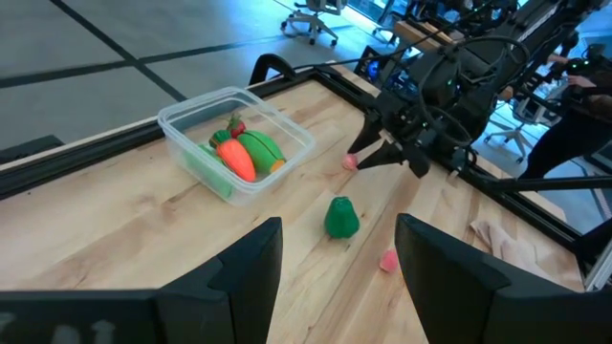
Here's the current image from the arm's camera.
| lens-to-pixel column 446, row 51 distance | 45 cm. |
| camera range to pixel column 485, row 112 | 61 cm. |
| pixel column 503, row 242 vs pixel column 318, row 52 farther | Pixel column 318, row 52. |
| pixel column 120, row 28 depth estimate | 224 cm. |
| nearest to cam (pixel column 487, row 44|pixel column 548, row 207) | Pixel column 487, row 44. |
| measured distance pixel column 446, row 51 to pixel column 548, row 207 | 58 cm. |
